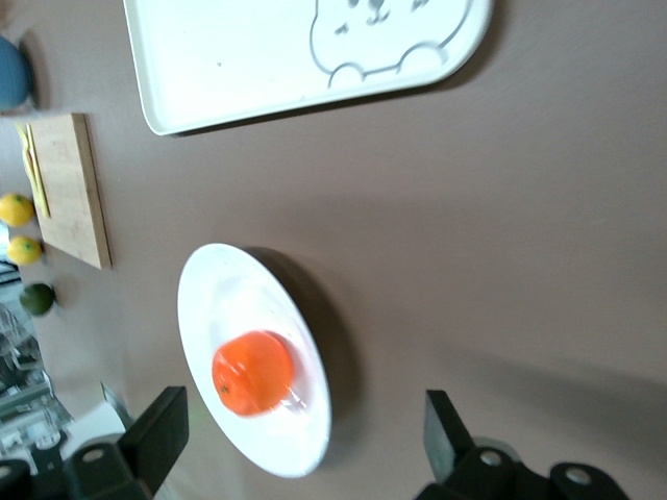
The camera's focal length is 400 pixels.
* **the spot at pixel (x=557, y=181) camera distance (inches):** 7.8
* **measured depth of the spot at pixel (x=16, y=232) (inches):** 40.9
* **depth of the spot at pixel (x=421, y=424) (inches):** 11.4
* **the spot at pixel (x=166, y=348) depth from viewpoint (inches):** 22.5
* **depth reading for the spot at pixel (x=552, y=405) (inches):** 8.8
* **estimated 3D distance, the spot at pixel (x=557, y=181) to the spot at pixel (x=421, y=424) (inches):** 7.5
